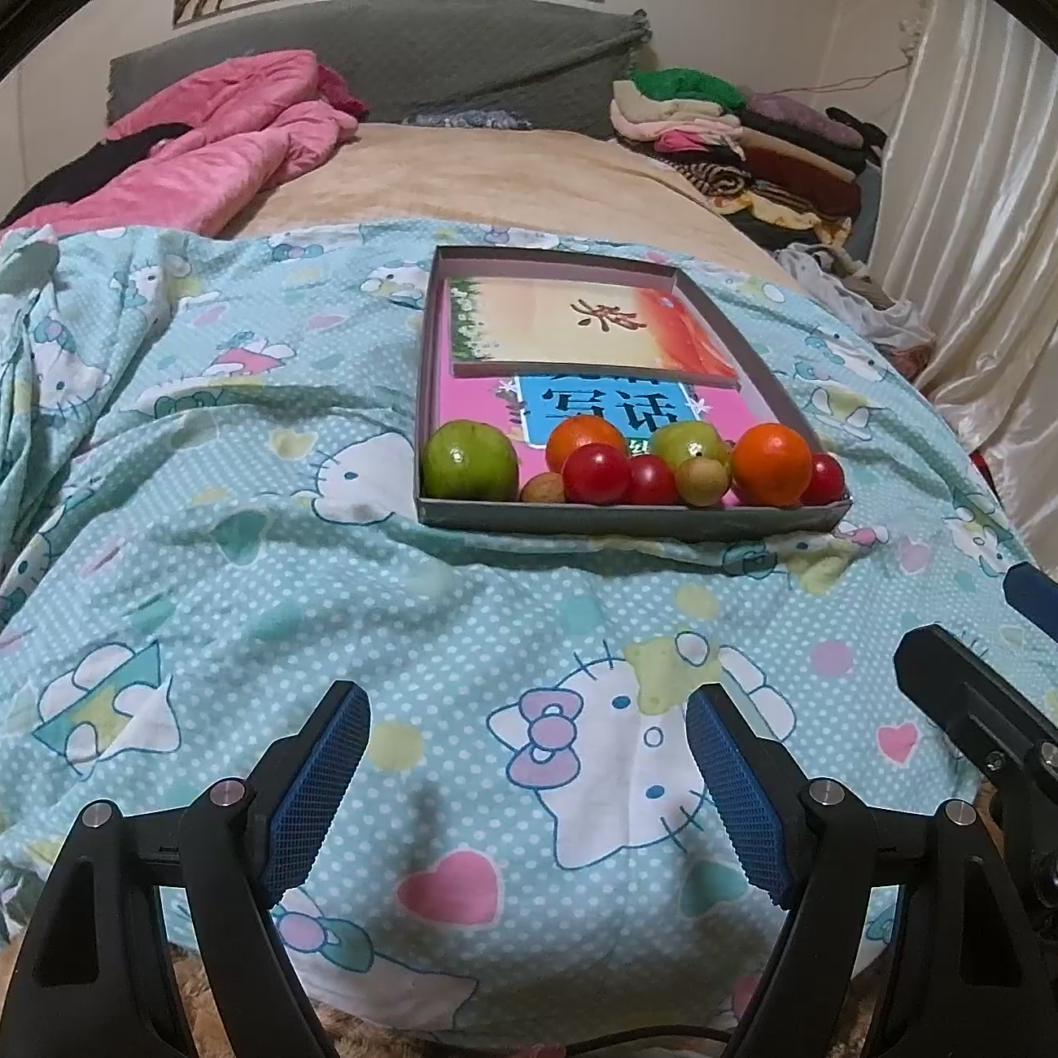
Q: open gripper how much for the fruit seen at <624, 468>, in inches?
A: Close to 1.2 inches.
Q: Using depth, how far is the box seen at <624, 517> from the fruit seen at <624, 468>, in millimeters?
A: approx 21 millimeters
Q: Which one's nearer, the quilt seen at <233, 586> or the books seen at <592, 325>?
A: Looks like the quilt.
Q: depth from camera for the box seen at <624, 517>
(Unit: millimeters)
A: Depth: 211 millimeters.
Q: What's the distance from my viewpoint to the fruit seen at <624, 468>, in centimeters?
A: Around 20.3 centimeters.
